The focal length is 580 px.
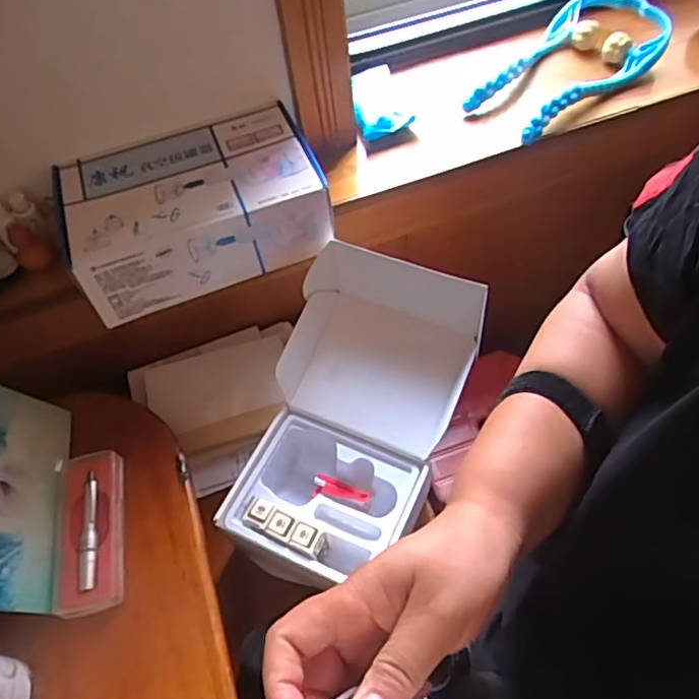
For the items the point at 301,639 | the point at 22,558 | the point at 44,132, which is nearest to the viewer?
the point at 301,639

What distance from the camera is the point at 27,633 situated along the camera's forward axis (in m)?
0.608

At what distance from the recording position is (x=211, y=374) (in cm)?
86.9

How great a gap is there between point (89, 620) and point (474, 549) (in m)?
0.504

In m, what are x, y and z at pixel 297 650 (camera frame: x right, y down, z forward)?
(-0.024, 0.138, 0.268)

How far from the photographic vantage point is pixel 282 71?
32.70 inches

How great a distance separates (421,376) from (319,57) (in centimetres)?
46.2

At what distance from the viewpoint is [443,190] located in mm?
911

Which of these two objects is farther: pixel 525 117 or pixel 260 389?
pixel 525 117

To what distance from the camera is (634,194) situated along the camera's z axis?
1.105 m

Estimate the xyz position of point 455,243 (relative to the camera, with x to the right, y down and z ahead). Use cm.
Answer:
(18.9, -18.9, 103.4)

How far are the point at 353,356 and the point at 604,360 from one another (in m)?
0.434

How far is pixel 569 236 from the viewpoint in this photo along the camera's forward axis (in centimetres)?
112.8

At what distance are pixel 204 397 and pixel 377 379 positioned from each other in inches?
10.43

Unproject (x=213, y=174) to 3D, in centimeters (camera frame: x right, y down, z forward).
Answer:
(-17.3, -22.4, 74.8)

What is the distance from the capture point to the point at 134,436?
0.764 meters

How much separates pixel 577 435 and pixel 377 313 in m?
0.462

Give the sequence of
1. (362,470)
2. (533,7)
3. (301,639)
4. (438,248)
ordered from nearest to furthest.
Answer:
1. (301,639)
2. (362,470)
3. (438,248)
4. (533,7)

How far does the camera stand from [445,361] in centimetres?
78.1

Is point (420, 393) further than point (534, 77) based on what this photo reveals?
No

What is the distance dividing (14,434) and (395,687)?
2.001 feet

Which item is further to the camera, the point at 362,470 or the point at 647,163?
the point at 647,163

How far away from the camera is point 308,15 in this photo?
75.3 cm
